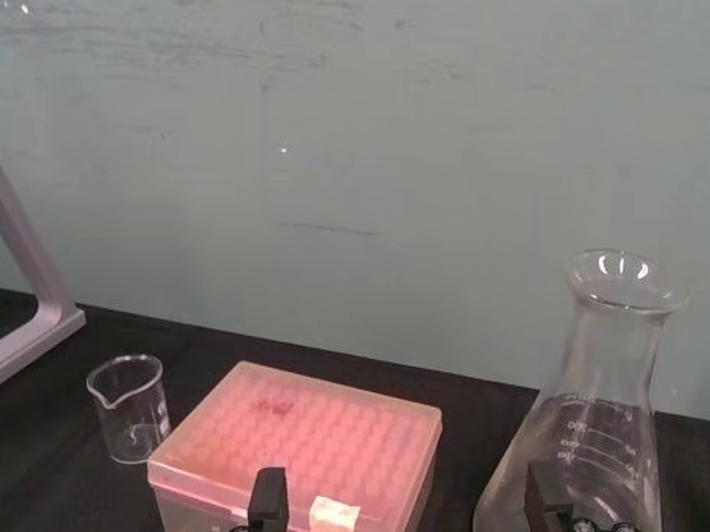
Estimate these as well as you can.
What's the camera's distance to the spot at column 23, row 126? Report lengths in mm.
767 mm or so.
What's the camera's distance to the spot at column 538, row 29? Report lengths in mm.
530 mm or so.
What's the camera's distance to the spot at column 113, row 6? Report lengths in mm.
654 mm or so.
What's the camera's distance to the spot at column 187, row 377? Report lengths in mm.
406 mm or so.
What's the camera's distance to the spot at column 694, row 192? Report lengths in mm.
545 mm or so.
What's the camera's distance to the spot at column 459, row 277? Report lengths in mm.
665 mm or so.
